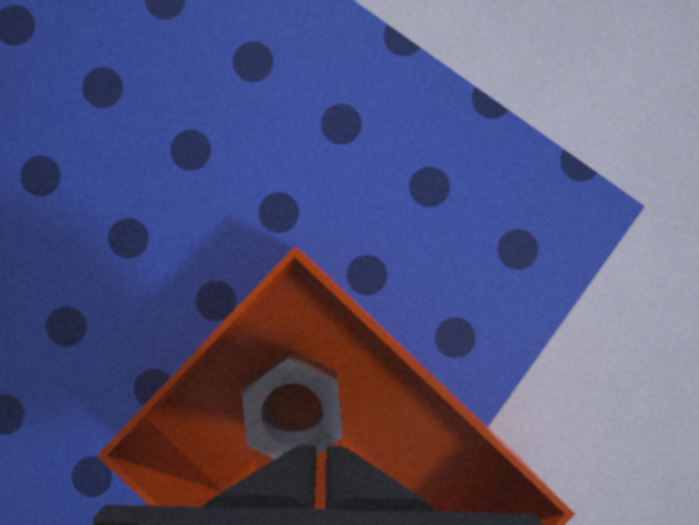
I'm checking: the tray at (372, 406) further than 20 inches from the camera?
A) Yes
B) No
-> B)
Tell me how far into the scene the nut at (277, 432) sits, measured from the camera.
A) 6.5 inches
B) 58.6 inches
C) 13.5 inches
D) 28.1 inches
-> A)
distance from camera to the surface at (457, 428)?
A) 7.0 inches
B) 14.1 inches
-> A)
